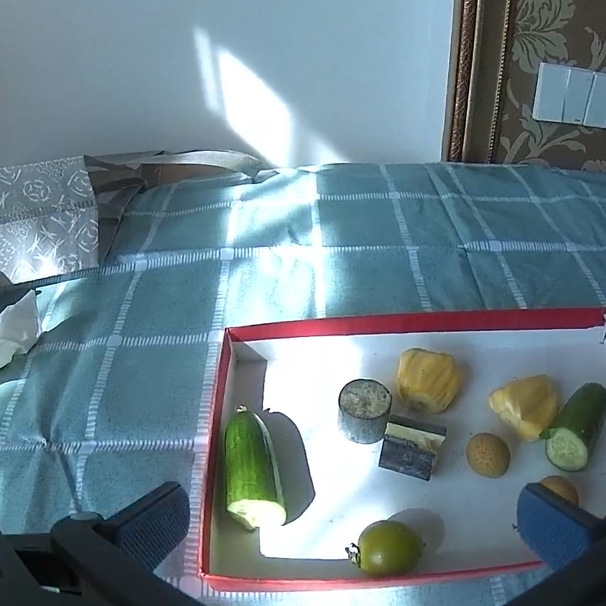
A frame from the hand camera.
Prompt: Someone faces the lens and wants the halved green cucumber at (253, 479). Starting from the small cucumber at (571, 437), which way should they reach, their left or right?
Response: right

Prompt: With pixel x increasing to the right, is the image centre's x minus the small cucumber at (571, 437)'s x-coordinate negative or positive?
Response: negative

